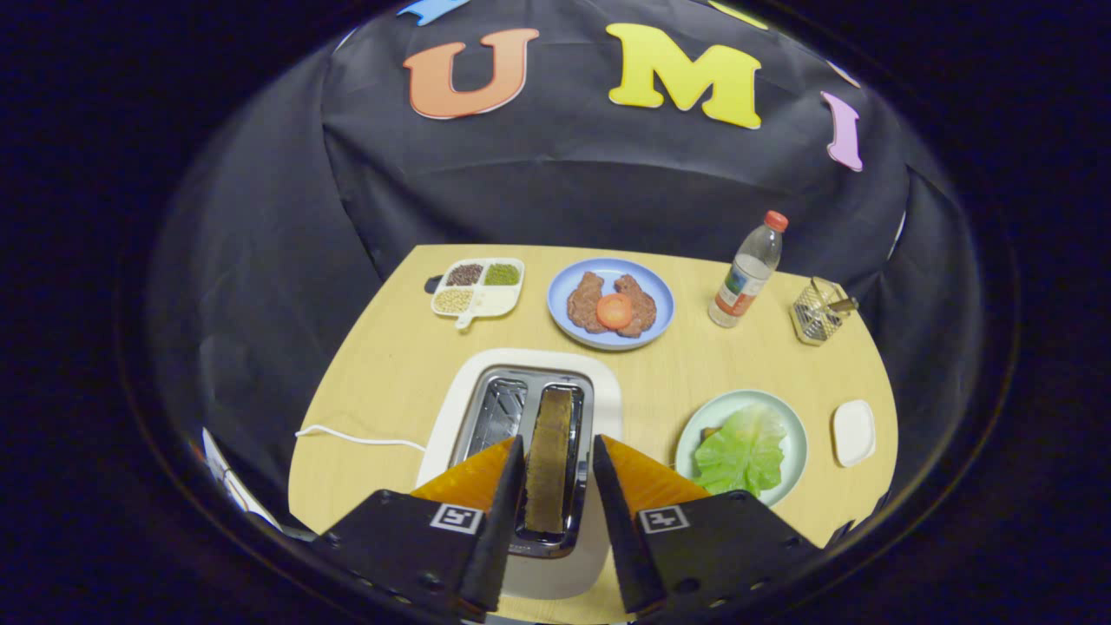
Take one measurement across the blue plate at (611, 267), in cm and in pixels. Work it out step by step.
Actual size ≈ 21.0 cm
Edges: (548, 304), (673, 304)
Apparent size = 673 − 548 = 125 px
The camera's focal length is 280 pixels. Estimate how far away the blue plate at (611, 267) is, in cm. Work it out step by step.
Distance = focal length × actual size ÷ apparent size = 280 × 21.0 ÷ 125 = 47.0 cm
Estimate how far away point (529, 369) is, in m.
0.197
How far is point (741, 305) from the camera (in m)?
0.379
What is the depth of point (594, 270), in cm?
50.8
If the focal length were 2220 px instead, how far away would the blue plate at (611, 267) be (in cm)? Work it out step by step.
Distance = focal length × actual size ÷ apparent size = 2220 × 21.0 ÷ 125 = 373.0 cm
